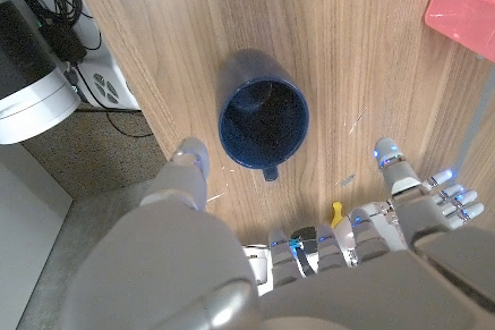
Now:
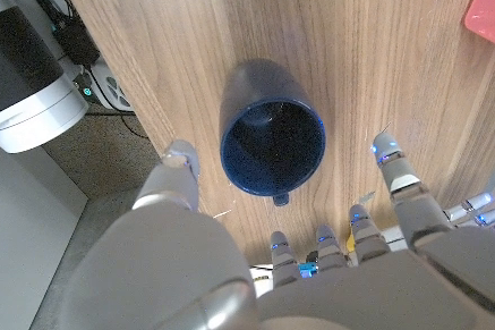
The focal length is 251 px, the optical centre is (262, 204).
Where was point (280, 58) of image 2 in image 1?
[267, 49]
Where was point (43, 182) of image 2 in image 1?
[26, 182]
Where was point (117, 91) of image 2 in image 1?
[105, 87]
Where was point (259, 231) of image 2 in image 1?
[250, 215]
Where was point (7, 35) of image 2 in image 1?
[2, 28]
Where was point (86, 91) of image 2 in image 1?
[73, 88]
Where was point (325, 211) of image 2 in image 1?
[310, 194]
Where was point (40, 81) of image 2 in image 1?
[34, 73]
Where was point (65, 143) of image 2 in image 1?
[48, 142]
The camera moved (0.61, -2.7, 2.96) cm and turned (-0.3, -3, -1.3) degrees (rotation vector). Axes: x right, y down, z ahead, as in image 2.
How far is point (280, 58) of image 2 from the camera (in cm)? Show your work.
In image 1: (267, 49)
Lens distortion: small, but non-square pixels can throw off triangulation
Depth ~ 24.6 cm
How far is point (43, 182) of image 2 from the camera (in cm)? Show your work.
In image 1: (26, 182)
Lens distortion: small
Without the rotation = (26, 182) rotated by (0.3, 3, 1.3) degrees = (50, 177)
Disparity in x = 50 - 43 = 7 px, too small to triangulate
Depth ~ 117.3 cm
